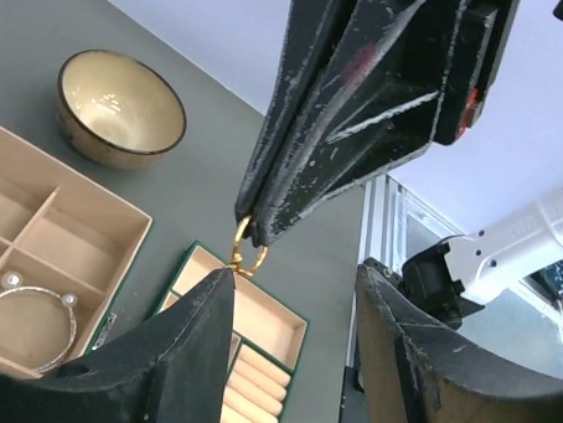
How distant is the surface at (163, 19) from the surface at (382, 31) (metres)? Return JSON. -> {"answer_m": 0.641}
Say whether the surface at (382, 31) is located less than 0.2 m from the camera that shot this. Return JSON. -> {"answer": true}
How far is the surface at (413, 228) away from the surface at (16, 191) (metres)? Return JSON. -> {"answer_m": 0.599}
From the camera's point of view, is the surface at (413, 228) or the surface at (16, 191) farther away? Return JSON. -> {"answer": "surface at (413, 228)"}
